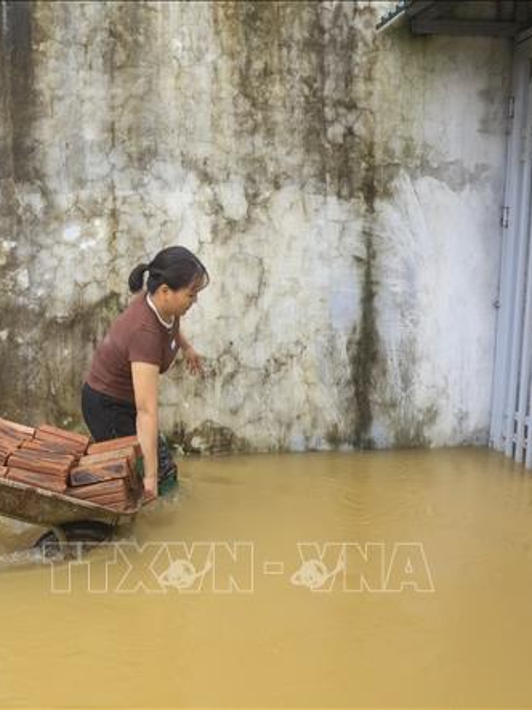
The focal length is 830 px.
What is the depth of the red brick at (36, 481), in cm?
370.3
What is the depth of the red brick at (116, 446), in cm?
399.0
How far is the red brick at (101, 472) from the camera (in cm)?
377.9
